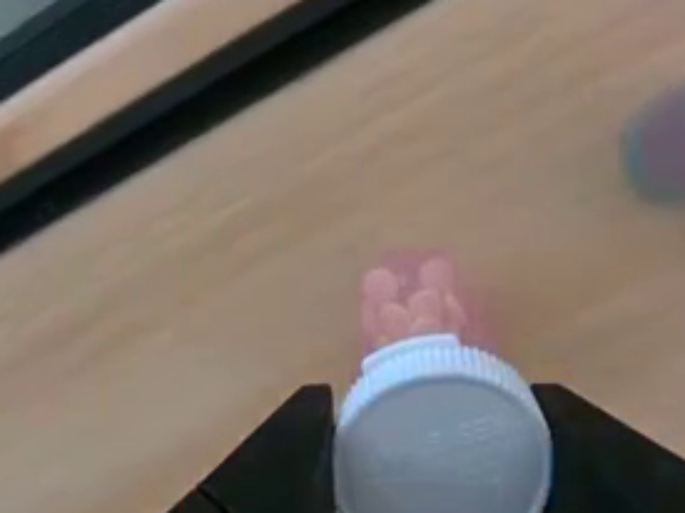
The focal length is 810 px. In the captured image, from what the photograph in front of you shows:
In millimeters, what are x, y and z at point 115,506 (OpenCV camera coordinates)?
(-50, 55, 177)

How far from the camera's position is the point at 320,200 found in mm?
166

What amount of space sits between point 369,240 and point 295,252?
1.6cm

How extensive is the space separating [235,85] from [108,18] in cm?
39.4

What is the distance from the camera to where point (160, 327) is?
0.567 ft

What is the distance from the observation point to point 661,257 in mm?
156

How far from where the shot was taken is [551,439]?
9.1cm

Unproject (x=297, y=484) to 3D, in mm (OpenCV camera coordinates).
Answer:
(-4, 22, 76)

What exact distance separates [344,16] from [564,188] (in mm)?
69

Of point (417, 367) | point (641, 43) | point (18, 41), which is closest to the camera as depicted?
point (417, 367)

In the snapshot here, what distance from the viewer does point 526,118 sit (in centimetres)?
15.8

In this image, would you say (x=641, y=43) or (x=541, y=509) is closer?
(x=541, y=509)

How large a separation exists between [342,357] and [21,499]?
0.263ft

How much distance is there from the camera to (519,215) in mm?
160

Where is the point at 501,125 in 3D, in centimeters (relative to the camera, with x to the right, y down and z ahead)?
(3.1, -2.6, 15.9)

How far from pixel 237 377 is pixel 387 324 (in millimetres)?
36

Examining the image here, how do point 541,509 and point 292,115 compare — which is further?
point 292,115

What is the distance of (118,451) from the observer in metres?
0.176

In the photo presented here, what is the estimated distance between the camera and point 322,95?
0.539ft

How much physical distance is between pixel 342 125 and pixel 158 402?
0.070 meters

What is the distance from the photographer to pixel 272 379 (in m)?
0.170

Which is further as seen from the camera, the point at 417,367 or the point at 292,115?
the point at 292,115

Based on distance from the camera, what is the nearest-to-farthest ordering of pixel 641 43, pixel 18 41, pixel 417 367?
pixel 417 367, pixel 641 43, pixel 18 41
